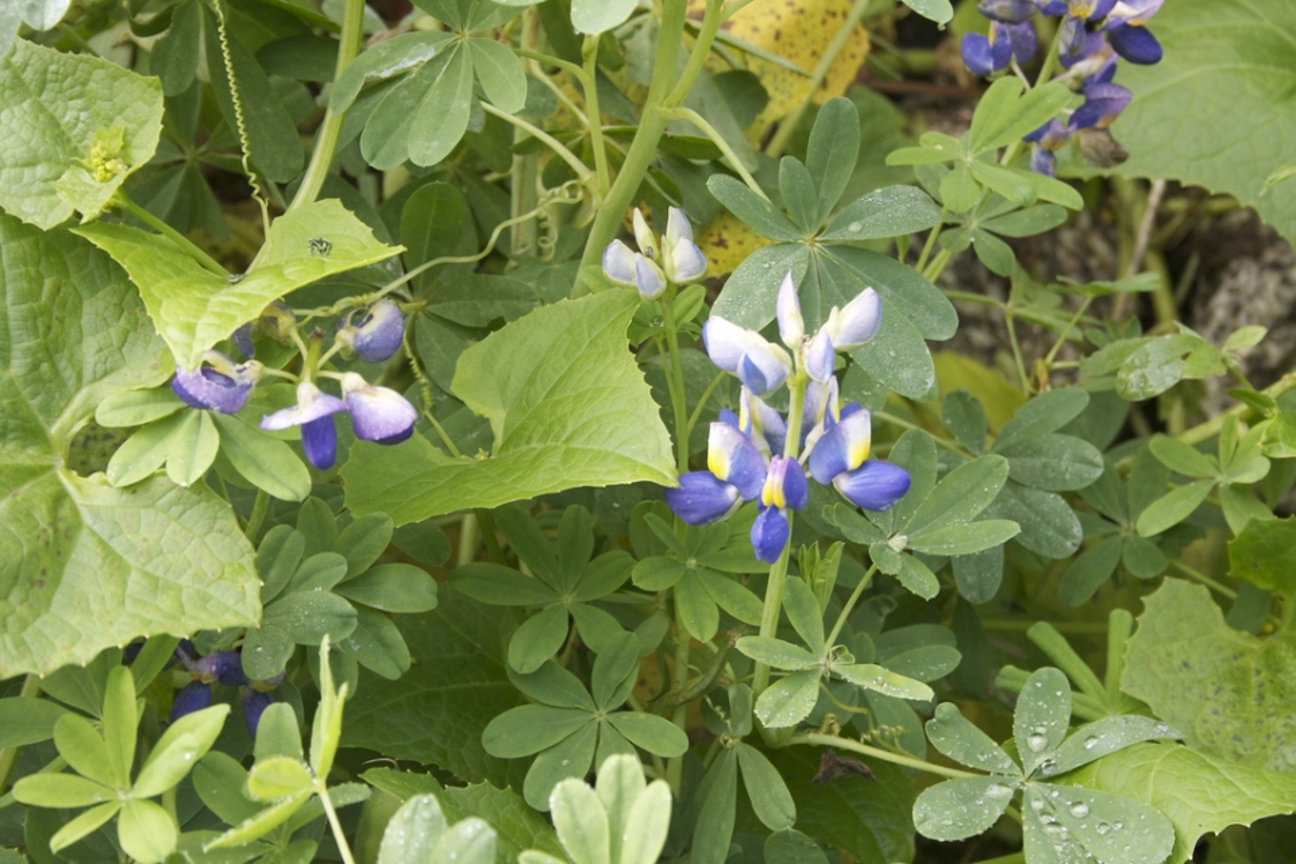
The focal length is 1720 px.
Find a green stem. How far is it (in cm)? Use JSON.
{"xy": [879, 753], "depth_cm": 46.7}
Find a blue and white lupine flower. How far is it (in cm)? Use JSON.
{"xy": [778, 506], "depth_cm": 41.6}
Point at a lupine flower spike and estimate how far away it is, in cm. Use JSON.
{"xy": [766, 428], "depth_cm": 43.4}
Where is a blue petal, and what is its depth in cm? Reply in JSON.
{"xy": [874, 485], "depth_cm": 42.2}
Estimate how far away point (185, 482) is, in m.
0.42
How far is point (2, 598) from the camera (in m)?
0.41
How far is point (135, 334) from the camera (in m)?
0.46
